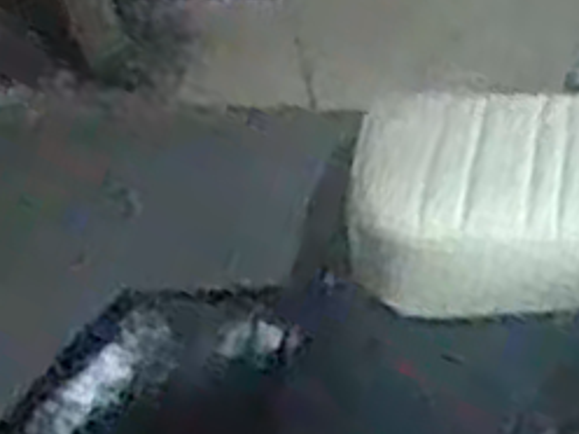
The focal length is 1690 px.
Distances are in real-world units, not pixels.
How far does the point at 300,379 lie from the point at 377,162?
29.3cm

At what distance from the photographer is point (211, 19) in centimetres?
224.7

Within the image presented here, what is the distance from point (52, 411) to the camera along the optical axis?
1.202 m

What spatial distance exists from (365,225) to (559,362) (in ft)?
0.770

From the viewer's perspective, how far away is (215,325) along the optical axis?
129.2cm

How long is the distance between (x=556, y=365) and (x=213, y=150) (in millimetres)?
495

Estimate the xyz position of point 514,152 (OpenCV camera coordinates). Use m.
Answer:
(0.207, -0.059, 1.556)

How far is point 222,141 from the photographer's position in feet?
5.821

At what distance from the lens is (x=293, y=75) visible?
225.5cm

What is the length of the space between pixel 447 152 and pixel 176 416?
0.421 m

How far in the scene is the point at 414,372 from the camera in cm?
142.9

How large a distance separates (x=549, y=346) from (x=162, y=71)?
917mm

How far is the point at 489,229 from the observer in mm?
1481

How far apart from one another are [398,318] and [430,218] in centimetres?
11.3

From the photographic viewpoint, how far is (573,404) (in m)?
1.407

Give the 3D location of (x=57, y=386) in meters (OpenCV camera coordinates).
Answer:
(-0.166, 0.121, 1.210)

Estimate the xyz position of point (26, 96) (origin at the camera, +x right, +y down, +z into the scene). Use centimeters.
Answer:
(-27.1, -12.4, 175.9)

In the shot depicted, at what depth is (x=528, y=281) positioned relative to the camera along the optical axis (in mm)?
1458
